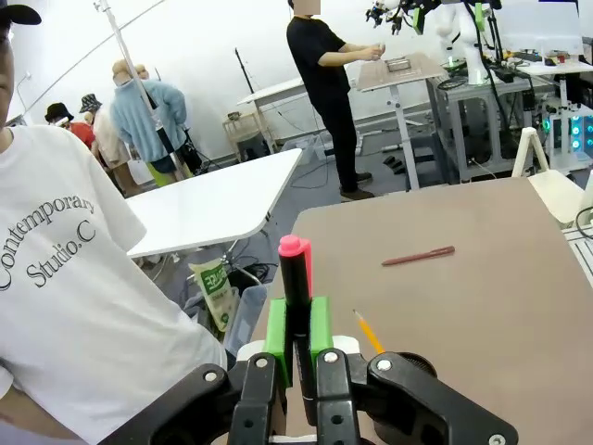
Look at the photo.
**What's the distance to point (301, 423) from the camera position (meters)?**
0.4 m

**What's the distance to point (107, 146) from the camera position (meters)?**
3.0 m

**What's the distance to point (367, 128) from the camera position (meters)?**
4.0 m

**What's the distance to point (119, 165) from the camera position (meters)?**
3.2 m

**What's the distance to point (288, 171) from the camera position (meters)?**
1.2 m

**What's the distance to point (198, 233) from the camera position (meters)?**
1.0 m

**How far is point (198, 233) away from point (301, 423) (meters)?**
0.7 m

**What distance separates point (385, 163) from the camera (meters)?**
3.1 m

